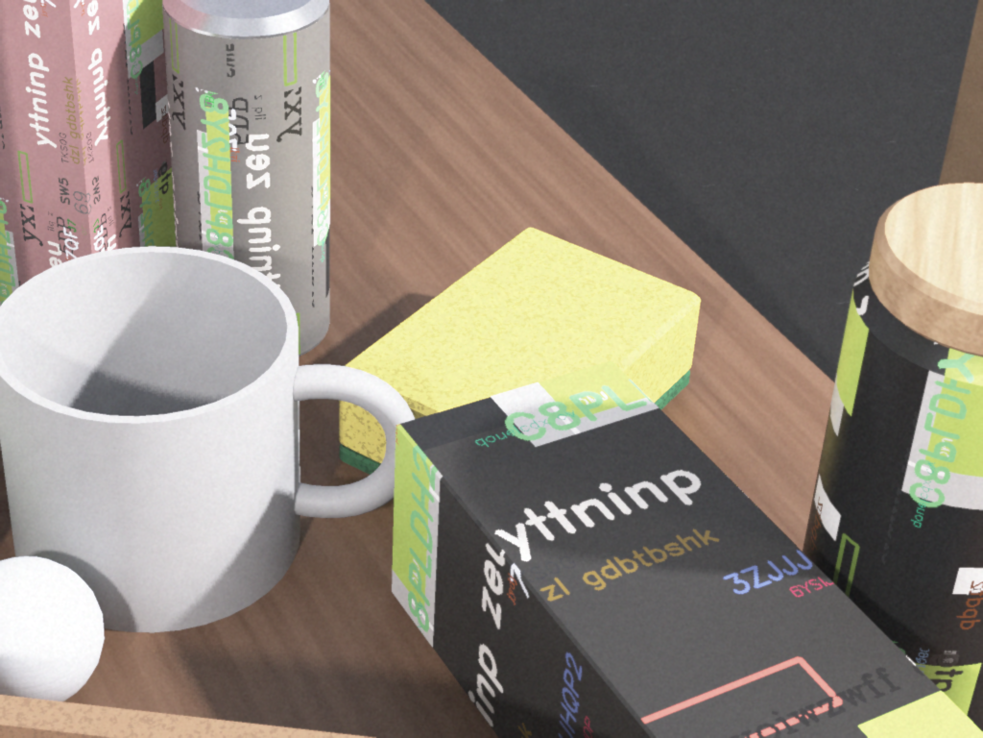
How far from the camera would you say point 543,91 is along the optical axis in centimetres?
283.5

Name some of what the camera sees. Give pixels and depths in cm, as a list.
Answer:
- can (254, 141): 61.3 cm
- ball (46, 629): 51.2 cm

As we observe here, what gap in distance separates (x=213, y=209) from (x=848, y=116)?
2297 mm

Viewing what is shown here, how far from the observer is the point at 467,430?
0.54 metres

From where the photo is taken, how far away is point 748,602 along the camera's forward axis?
49.0 cm

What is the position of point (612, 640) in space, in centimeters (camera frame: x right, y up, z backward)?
(3.0, -6.8, -47.7)

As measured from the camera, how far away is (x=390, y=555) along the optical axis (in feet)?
1.96

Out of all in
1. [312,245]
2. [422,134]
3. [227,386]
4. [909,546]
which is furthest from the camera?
[422,134]

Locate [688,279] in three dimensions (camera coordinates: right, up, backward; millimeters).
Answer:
(75, 34, -730)

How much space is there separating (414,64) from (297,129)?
0.827 ft

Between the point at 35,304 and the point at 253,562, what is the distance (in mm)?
101

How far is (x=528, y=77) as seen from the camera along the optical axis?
2.87 metres

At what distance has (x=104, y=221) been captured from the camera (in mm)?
632

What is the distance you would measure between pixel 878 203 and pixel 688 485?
2166mm

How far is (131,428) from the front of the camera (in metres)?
0.52

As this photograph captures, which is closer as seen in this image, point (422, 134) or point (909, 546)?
point (909, 546)

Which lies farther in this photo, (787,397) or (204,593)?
(787,397)

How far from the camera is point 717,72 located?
114.67 inches
